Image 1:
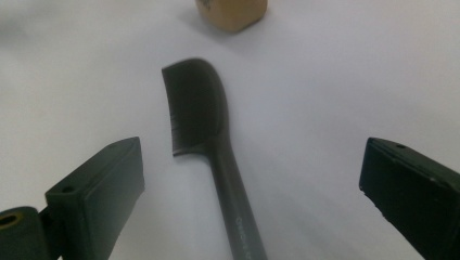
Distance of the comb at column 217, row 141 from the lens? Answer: I'd say 17.9 cm.
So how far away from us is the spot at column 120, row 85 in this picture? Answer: 24.2 cm from the camera.
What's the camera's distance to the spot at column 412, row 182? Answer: It's roughly 7.1 cm from the lens.
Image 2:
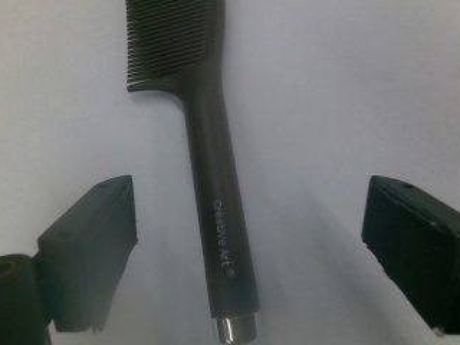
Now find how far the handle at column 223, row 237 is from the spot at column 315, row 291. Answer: I get 4.7 cm.
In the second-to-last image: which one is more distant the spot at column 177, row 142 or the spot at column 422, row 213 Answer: It would be the spot at column 177, row 142.
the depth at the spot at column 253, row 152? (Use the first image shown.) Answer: Its depth is about 18.2 cm.
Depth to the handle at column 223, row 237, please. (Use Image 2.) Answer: Estimated at 11.8 cm.
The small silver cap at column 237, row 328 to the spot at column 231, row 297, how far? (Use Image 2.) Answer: Just about 1.1 cm.
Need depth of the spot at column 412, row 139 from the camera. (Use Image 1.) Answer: Maybe 16.8 cm.
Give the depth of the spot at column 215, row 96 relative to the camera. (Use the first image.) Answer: Somewhere near 20.8 cm.
